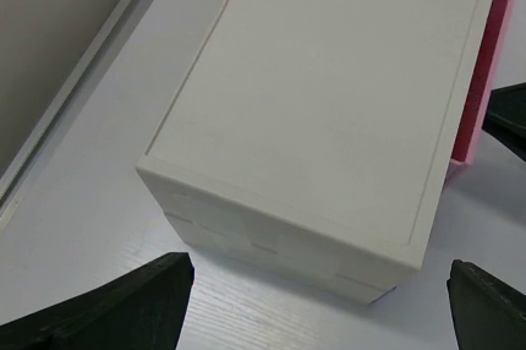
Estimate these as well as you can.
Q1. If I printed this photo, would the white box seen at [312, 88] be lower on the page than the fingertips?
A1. No.

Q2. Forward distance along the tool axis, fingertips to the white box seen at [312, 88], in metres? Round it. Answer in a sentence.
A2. Measured along the approach axis, the fingertips are short of the white box seen at [312, 88] by 0.16 m.

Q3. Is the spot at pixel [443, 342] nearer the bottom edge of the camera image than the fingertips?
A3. Yes.

